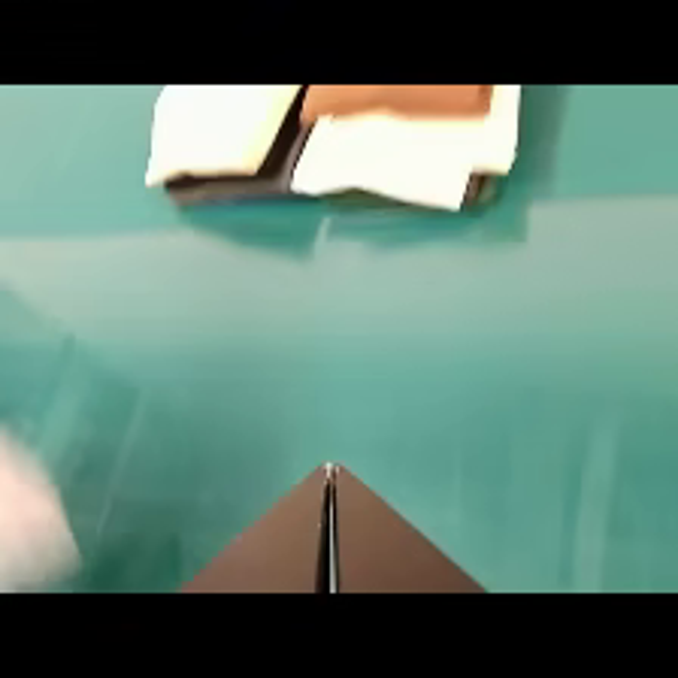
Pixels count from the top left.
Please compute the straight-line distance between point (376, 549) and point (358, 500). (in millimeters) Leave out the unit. 24
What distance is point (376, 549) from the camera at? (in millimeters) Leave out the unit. 118
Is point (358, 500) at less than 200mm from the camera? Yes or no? yes
